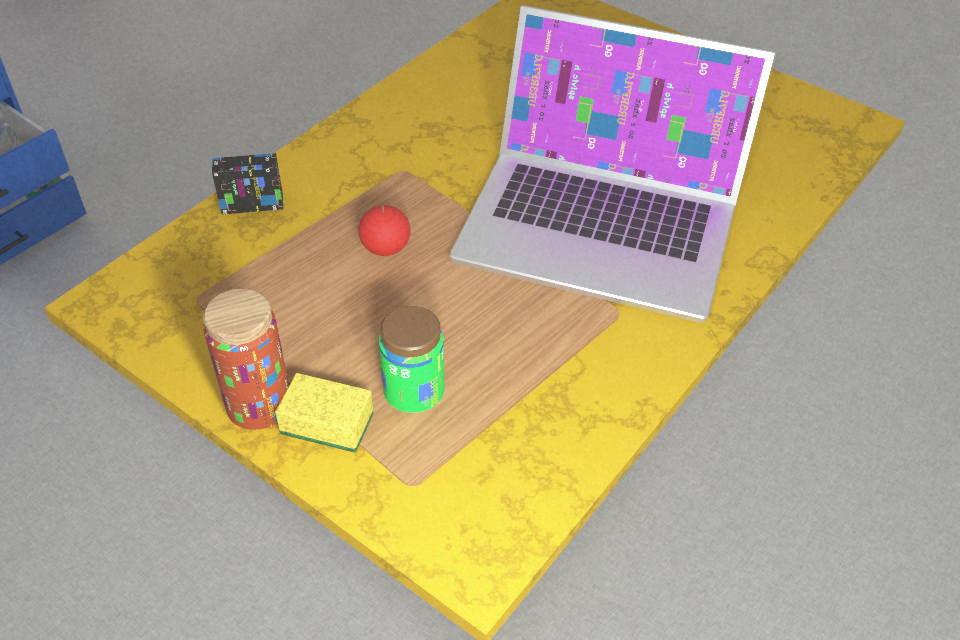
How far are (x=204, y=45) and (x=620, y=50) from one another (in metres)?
2.04

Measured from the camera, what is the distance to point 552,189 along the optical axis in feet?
4.36

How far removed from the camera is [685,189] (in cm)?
132.3

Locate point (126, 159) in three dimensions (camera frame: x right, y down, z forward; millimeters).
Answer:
(-922, -419, 2623)

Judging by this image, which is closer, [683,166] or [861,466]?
[683,166]

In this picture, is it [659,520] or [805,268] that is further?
[805,268]

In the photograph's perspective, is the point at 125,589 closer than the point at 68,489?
Yes

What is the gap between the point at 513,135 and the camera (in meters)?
1.36

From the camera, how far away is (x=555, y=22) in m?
1.28

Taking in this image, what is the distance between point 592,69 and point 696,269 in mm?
295

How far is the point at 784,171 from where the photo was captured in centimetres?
138.3

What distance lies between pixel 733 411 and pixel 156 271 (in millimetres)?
1284

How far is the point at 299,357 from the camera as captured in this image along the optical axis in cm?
114.2

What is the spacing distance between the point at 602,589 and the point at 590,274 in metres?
0.81

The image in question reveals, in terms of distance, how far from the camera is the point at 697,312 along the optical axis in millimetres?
1180

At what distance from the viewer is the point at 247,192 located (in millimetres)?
1287

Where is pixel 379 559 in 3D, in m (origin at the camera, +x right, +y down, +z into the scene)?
(-0.098, 0.234, 0.984)
